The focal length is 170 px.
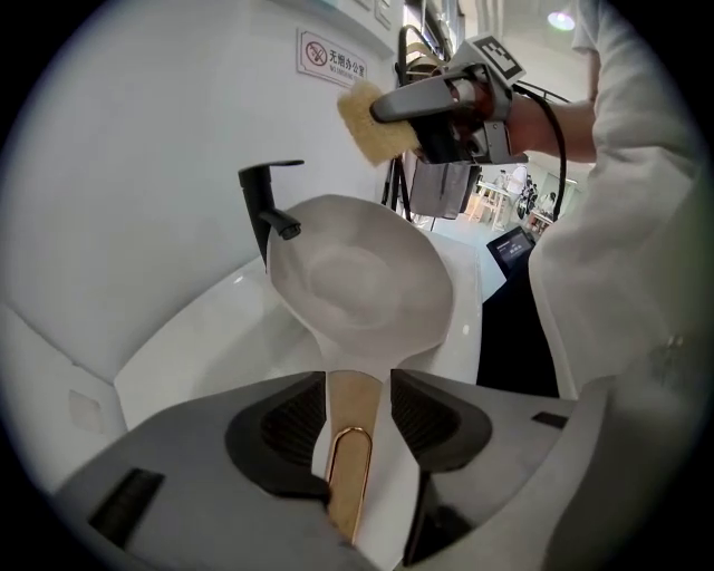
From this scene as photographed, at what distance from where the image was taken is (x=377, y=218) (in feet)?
1.098

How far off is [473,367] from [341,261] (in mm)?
283

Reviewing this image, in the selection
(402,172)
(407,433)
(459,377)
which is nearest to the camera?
(407,433)

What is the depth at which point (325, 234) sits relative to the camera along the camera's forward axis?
1.059ft

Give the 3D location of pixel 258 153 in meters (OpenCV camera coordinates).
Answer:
(-0.183, -0.242, 0.233)

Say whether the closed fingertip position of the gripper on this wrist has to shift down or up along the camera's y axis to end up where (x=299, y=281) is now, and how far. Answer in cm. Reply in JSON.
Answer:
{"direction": "up", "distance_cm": 5.9}

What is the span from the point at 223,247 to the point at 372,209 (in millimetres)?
299

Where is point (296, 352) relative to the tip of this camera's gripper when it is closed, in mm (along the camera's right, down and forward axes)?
(-101, 49, 125)

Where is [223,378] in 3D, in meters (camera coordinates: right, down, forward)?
(-0.179, 0.124, 0.171)

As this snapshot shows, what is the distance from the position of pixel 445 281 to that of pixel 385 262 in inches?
5.02

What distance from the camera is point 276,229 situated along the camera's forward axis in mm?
176

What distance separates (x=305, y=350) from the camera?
238 mm

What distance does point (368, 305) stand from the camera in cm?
29.0

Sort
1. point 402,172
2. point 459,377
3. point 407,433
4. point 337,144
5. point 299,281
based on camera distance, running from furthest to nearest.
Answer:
1. point 402,172
2. point 337,144
3. point 299,281
4. point 459,377
5. point 407,433

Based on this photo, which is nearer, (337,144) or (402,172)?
(337,144)

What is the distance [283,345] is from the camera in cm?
23.7

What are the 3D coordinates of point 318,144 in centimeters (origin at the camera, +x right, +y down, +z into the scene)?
(-9.3, -33.1, 32.0)

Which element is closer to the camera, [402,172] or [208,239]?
[208,239]

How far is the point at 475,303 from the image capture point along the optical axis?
0.259m

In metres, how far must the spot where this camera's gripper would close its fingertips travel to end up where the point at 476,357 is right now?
0.185

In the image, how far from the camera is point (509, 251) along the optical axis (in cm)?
36.1

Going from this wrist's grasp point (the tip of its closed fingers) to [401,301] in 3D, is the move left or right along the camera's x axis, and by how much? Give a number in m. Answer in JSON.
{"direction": "right", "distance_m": 0.072}

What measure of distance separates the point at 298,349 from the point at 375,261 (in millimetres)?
224

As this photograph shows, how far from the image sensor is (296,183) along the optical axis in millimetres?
332

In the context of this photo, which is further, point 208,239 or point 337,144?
point 337,144

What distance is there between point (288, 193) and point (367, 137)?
25.7 centimetres

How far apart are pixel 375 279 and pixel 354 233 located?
108 millimetres
